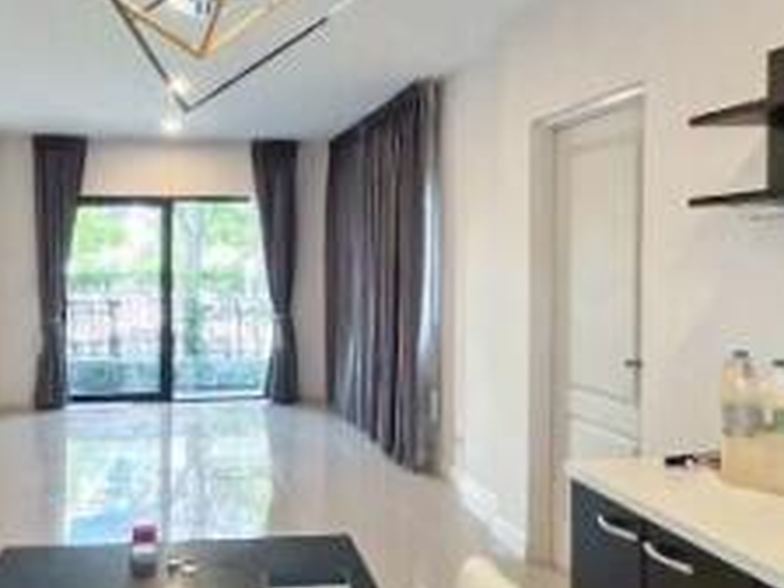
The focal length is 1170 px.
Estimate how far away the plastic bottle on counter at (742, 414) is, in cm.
299.6
